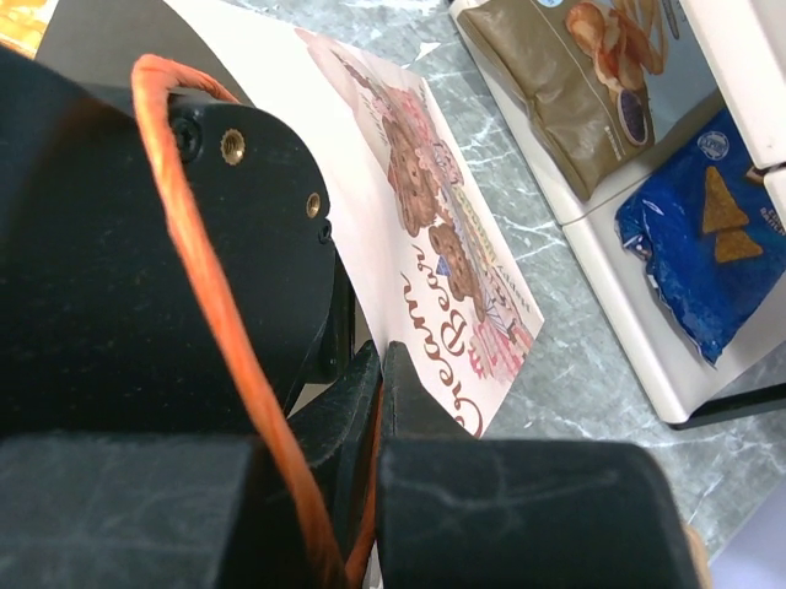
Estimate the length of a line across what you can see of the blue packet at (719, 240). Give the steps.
Actual span ≈ 16.2 cm
Edge pixels: (664, 164), (763, 299)
Apparent span = √((763 - 664)² + (299 - 164)²) = 167 px
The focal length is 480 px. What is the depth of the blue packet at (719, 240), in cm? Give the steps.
Depth = focal length · actual span / apparent span = 480 · 16.2 / 167 = 46.6 cm
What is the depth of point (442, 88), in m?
0.448
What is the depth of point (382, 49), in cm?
43.4
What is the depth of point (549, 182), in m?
0.453
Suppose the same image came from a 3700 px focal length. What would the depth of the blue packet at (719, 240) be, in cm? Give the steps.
Depth = focal length · actual span / apparent span = 3700 · 16.2 / 167 = 358.9 cm
